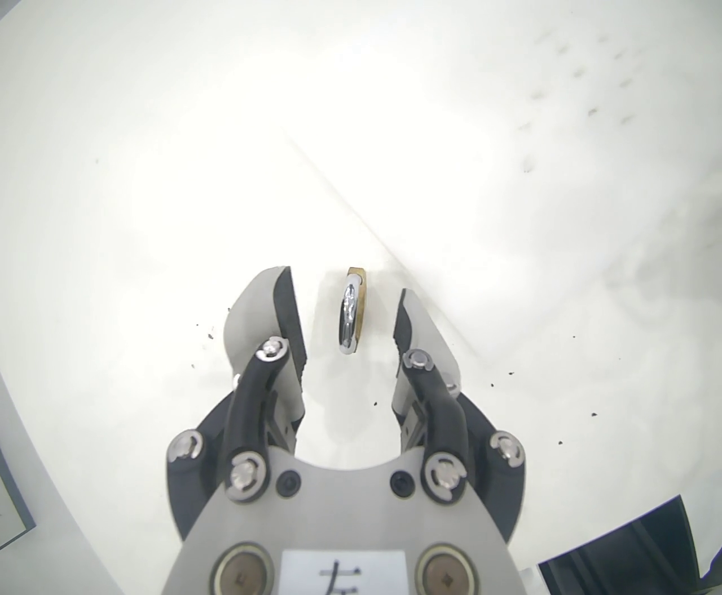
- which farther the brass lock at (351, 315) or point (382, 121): point (382, 121)
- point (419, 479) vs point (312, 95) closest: point (419, 479)
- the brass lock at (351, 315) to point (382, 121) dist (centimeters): 12.3
